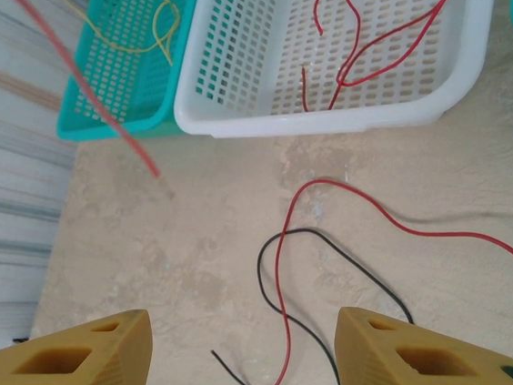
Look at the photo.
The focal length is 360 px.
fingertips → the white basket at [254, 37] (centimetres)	38.9
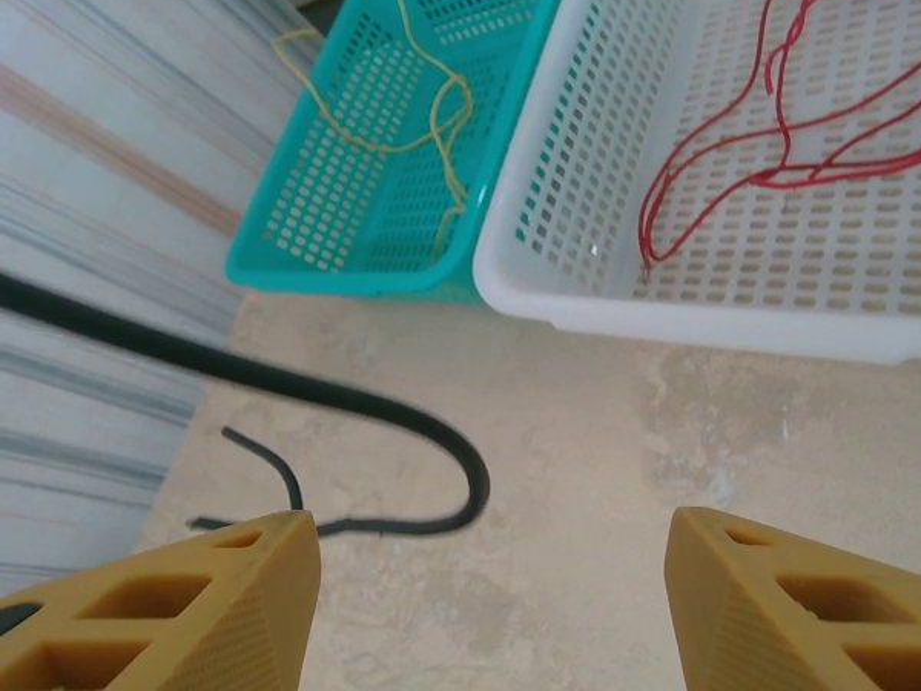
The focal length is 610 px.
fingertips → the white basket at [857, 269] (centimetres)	29.8
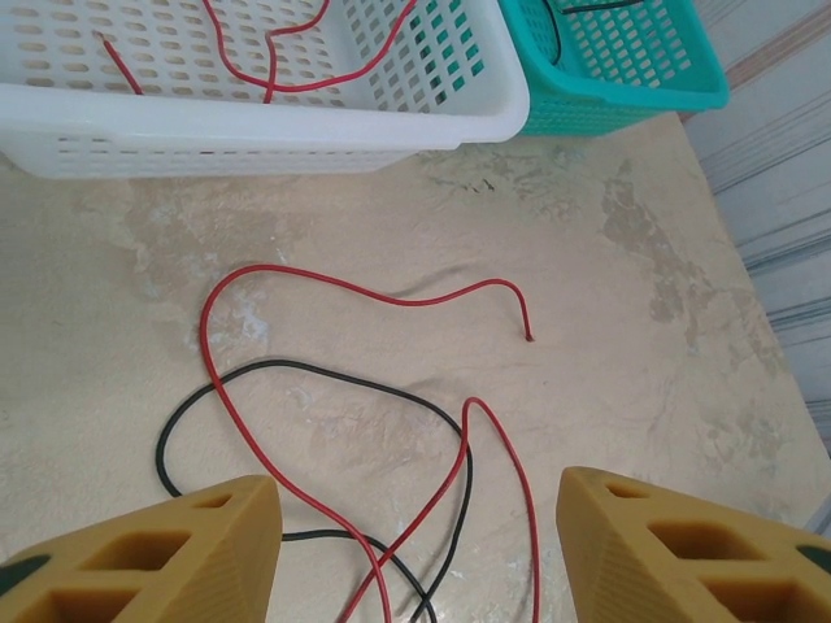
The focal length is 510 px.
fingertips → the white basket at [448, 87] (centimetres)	25.5
